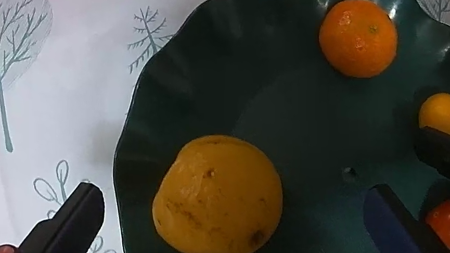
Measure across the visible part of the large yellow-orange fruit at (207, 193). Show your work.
True size ≈ 4.8 cm
Edges: (166, 174), (277, 226)
Apparent size = √((277 − 166)² + (226 − 174)²) = 123 px
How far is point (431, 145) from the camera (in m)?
0.13
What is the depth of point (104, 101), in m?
0.17
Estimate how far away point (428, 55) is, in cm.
18.1
